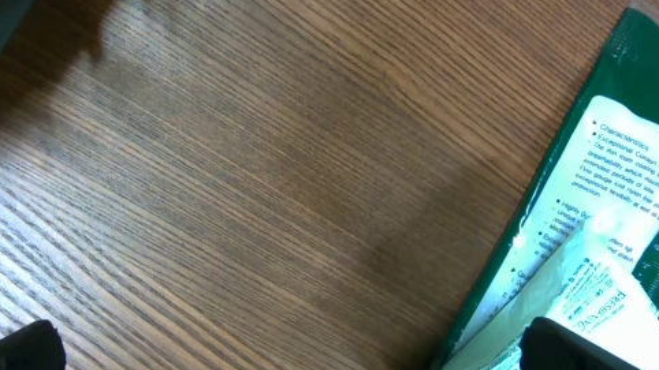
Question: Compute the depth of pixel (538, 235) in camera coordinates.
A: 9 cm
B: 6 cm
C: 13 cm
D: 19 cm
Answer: D

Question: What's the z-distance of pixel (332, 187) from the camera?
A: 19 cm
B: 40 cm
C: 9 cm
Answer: A

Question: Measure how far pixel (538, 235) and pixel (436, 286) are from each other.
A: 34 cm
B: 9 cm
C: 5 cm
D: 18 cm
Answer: C

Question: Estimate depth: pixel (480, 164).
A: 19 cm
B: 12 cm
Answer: A

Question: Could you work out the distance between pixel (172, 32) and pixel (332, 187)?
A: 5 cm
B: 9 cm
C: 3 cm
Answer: B

